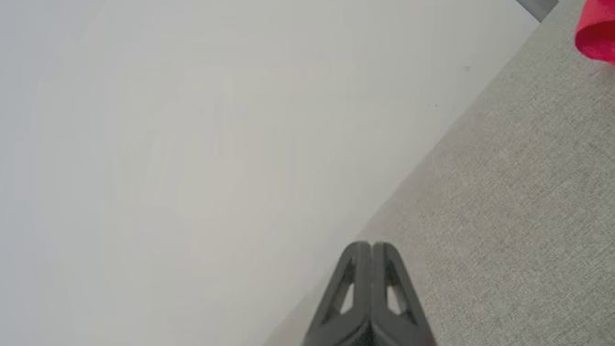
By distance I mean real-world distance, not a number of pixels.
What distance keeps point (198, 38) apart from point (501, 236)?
0.395 meters

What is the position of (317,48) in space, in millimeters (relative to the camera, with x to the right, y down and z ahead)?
(13, -143, 522)

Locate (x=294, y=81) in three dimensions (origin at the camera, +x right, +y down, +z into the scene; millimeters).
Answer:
(-14, -106, 531)

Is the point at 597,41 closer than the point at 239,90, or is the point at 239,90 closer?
the point at 597,41

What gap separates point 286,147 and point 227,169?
0.247 ft

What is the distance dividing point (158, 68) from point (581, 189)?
0.448 metres

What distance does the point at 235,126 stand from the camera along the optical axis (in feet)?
1.783

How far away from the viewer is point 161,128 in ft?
1.776

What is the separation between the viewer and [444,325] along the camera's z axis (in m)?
0.258

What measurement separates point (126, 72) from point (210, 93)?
0.301ft

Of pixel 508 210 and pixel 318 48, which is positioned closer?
pixel 508 210

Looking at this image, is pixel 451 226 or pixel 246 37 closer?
pixel 451 226

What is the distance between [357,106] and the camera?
0.546m

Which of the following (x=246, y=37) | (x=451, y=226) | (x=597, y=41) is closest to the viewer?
(x=597, y=41)

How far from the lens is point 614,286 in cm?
17.7

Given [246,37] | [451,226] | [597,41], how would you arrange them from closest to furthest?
[597,41] → [451,226] → [246,37]

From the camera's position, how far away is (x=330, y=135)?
0.554 metres

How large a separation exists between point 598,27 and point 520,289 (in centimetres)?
14.0

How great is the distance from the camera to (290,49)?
0.521 metres

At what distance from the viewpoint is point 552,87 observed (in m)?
0.288

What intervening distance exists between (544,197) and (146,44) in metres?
0.441

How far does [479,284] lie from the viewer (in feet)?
0.822

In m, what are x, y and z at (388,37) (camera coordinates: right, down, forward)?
(0.095, -0.159, 0.522)
